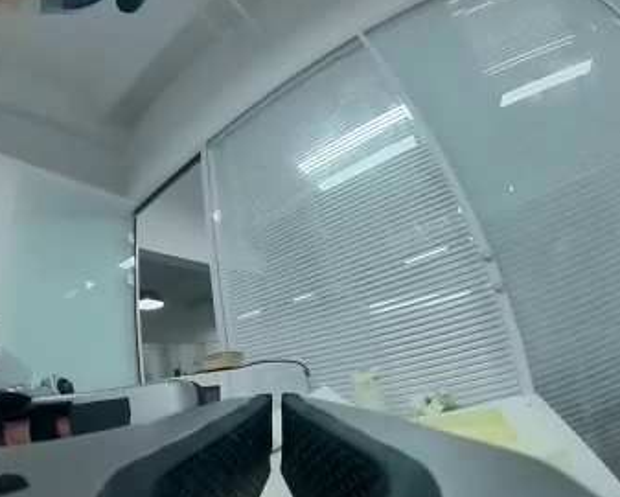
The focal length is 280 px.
Q: For the log: distance between pixel (265, 166) and pixel (24, 205), in cm? A rough figure will do. Digits only.
A: 155
Q: Compute the depth of pixel (138, 170) in camera coordinates. I need it in cm. A rough figure will do. Digits only.
A: 194
Q: Tell me how far into the scene pixel (265, 166) sits, measured from the camera. I need it in cm. A rough figure will do. Digits only.
A: 132
Q: Camera distance of pixel (310, 326), in cm? A rough figure will do. Digits only.
A: 102
Q: Compute the depth of pixel (459, 205) in camera coordinates. I need it in cm. A rough figure will do. Digits only.
A: 86
Q: Could you work out the distance between pixel (155, 243) and pixel (459, 205), in cm? A rough figure will do. Digits only.
A: 203
Q: Tell me if pixel (442, 400) is farther away than pixel (24, 205). Return a boolean.
A: false
Q: Estimate the true distance between pixel (442, 400) and pixel (138, 170). I need it in cm. A rough figure will do. Digits only.
A: 239
